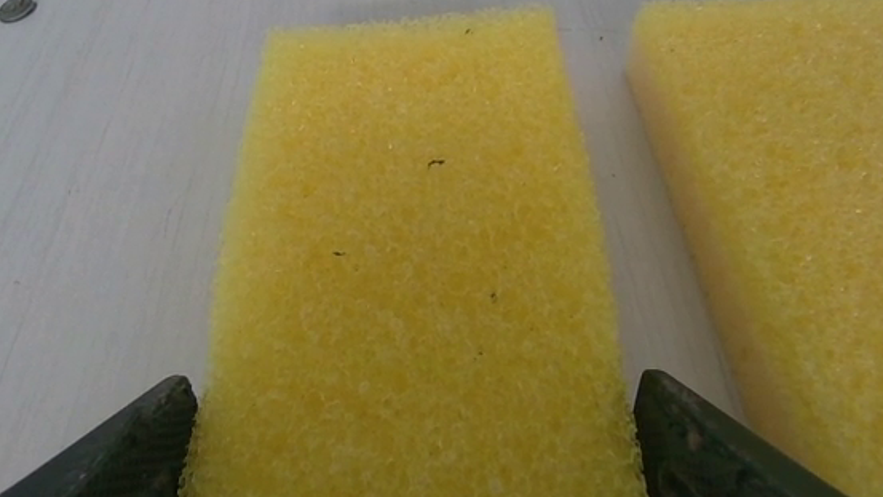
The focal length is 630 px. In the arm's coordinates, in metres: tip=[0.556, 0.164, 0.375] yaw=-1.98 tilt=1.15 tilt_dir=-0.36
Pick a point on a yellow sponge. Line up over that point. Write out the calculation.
Yellow sponge: at (415, 400)
Going straight down, the gripper lands at: (415, 406)
Offset right in the picture ≈ 0.001 m
Offset up in the picture ≈ -0.002 m
Picture right, in the arm's axes = (cos(yaw), sin(yaw)) = (cos(-1.98), sin(-1.98)) = (-0.398, -0.917)
Picture up, in the arm's axes = (-sin(yaw), cos(yaw)) = (0.917, -0.398)
Move = offset right · picture right + offset up · picture up = 0.001 · (-0.398, -0.917) + (-0.002) · (0.917, -0.398) = (-0.002, 0.000) m
New position = tip + move = (0.556, 0.164) + (-0.002, 0.000) = (0.554, 0.164) m
Length of the move = √((-0.002)² + 0.000²) = 0.002 m
Lined up to begin with (within 0.02 m)? 0.002 < 0.02, so yes
